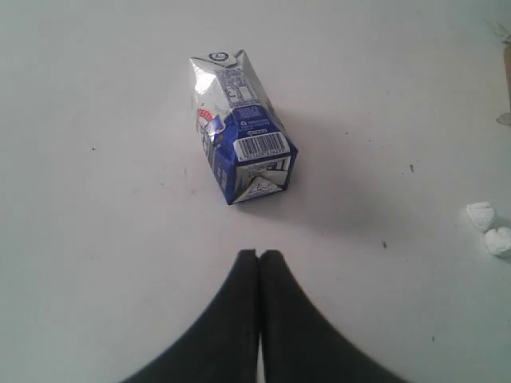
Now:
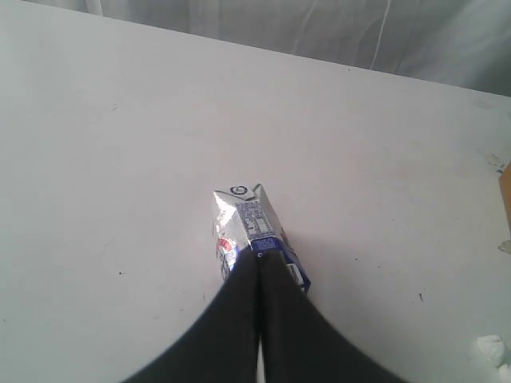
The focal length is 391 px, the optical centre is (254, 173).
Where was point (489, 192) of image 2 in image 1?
[491, 64]
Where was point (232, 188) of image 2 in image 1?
[211, 55]
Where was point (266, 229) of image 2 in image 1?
[249, 97]
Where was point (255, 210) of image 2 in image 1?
[238, 77]
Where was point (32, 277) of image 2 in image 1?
out of view
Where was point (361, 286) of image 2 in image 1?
[350, 160]
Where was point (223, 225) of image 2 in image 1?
[201, 94]
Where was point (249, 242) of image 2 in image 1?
[231, 111]
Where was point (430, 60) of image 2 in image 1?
out of view
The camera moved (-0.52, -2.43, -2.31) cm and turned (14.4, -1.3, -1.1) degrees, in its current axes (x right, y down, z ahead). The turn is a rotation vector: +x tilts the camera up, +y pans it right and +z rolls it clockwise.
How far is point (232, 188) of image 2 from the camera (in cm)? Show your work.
Match in image 1: (211, 55)
Lens distortion: small
With the camera's turn undone = (211, 55) rotated by (-14.4, 1.3, 1.1) degrees = (223, 156)
Shift in y = 156 - 188 = -32 px
Pixels from centre = 156 - 173 = -17 px
Depth = (focal length · move down - pixels from centre · move ahead) / shift = (391 · (-2.43) - (-17) · (-2.31)) / (-32) = (-950.13 - 39.27) / (-32) = -989.4 / (-32) = 30.9 cm
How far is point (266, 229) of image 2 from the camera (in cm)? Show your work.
Match in image 1: (249, 97)
Lens distortion: small
With the camera's turn undone = (249, 97) rotated by (-14.4, 1.3, 1.1) degrees = (258, 196)
Shift in y = 196 - 229 = -33 px
Pixels from centre = 196 - 173 = 23 px
Depth = (focal length · move down - pixels from centre · move ahead) / shift = (391 · (-2.43) - 23 · (-2.31)) / (-33) = (-950.13 - (-53.13)) / (-33) = -897 / (-33) = 27.2 cm
